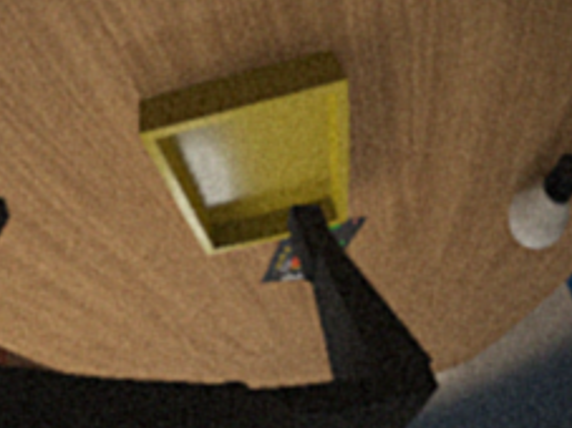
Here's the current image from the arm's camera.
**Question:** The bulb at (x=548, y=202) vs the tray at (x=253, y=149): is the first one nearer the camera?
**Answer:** nope

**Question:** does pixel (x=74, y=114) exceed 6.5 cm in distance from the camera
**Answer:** yep

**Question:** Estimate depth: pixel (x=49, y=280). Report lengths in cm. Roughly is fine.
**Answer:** Somewhere near 27 cm.

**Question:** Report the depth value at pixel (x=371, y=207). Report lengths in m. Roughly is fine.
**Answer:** Its depth is about 0.27 m.

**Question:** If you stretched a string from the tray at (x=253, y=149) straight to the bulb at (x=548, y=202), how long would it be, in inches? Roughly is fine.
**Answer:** It's about 9 in.

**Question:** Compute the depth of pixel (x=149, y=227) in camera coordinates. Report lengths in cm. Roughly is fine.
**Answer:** Roughly 23 cm.

